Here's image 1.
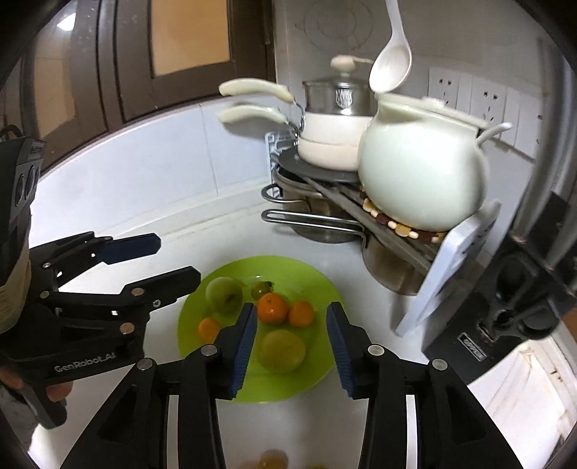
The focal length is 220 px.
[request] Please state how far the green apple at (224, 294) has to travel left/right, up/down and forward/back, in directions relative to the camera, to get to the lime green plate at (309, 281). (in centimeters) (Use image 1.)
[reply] right: 11.1, up: 1.0, forward: 4.8
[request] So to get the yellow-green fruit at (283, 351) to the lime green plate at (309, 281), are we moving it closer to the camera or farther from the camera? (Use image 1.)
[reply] farther
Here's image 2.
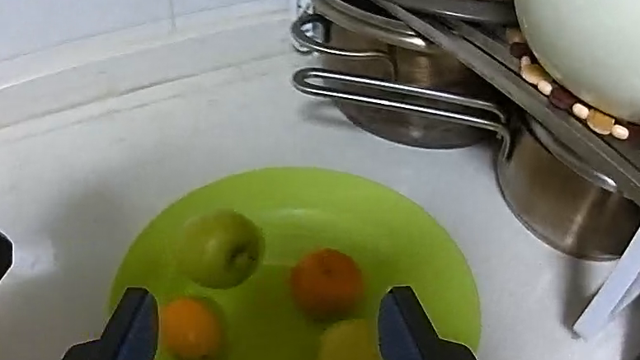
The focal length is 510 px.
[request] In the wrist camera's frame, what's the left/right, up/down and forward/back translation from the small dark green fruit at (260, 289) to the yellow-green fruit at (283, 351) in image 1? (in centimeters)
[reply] right: 3.4, down: 4.7, back: 8.7
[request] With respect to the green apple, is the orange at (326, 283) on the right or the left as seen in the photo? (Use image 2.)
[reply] right
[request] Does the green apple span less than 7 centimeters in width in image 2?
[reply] yes
